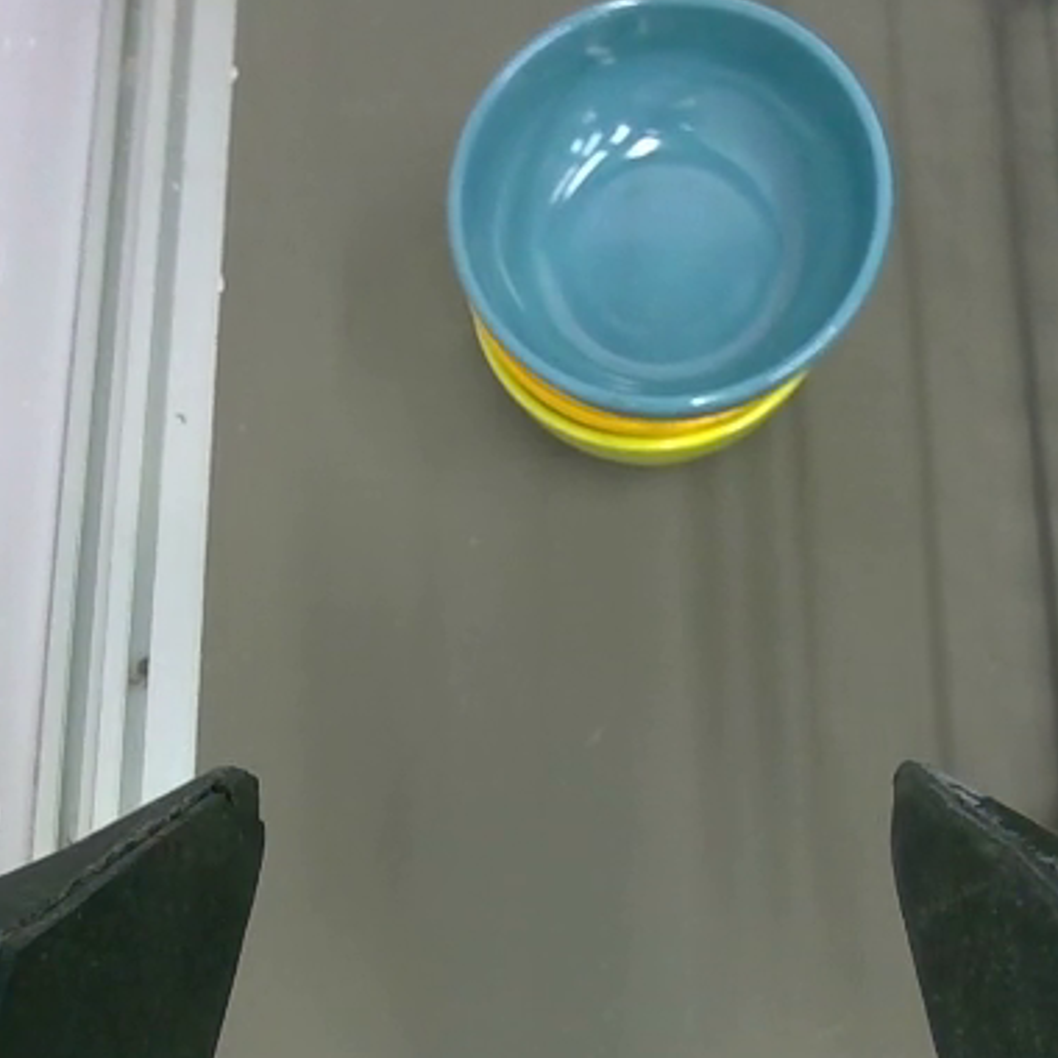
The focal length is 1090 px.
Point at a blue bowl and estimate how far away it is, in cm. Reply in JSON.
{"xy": [675, 179], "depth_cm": 32.0}
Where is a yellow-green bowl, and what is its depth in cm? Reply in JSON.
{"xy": [625, 449], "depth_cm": 32.3}
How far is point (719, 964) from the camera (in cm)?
34.5
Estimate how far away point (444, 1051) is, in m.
0.347
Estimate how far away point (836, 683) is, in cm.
36.0
